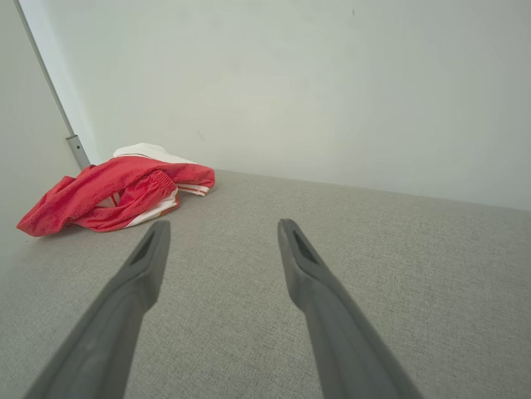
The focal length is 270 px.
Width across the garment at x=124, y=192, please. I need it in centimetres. Around 10.3 cm
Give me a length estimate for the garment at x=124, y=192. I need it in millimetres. Around 279 mm
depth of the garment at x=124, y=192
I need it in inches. Around 16.0 in
